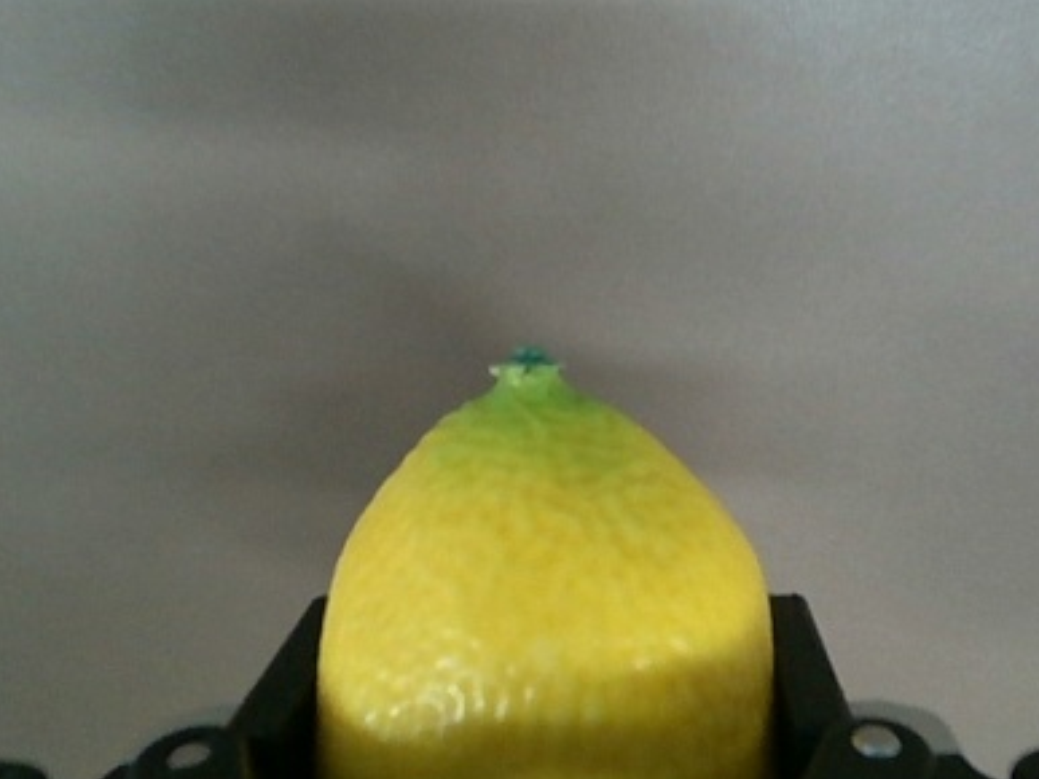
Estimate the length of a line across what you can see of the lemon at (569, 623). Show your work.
Physical size ≈ 5.6 cm
Edges: (326, 623), (769, 623)
Size in the image = 769 - 326 = 443 px
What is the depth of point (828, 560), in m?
0.26
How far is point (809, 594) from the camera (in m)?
0.27
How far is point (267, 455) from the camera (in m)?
0.26
